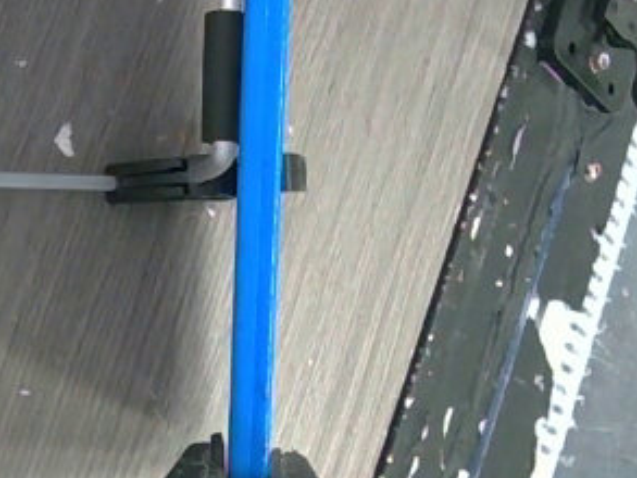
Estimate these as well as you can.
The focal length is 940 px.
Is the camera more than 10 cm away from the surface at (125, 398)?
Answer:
yep
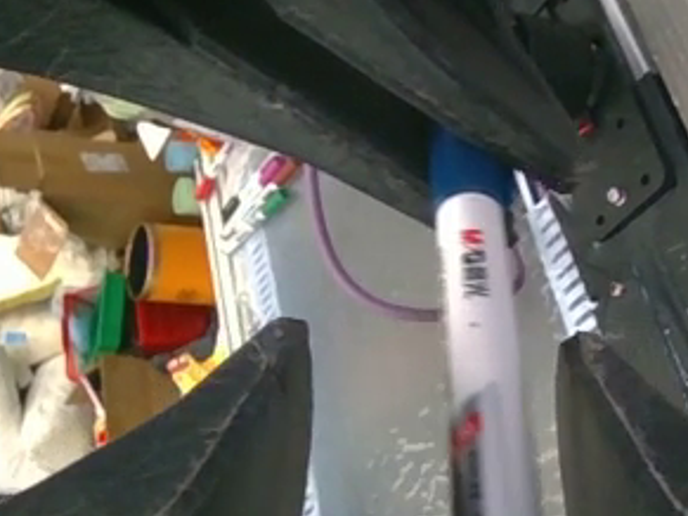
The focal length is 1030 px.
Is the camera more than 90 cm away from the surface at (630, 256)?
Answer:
nope
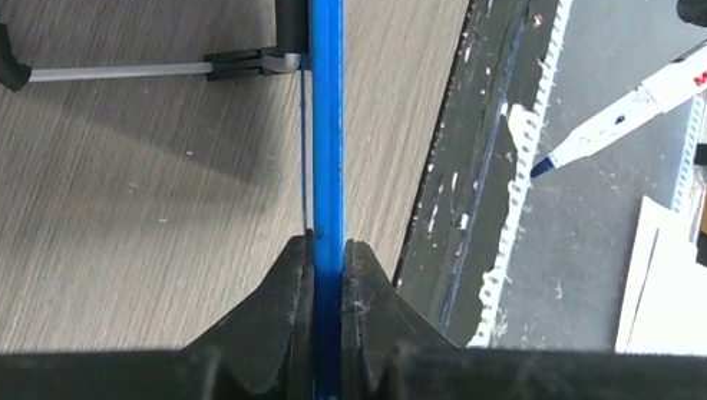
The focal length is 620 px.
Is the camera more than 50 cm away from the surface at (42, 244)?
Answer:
nope
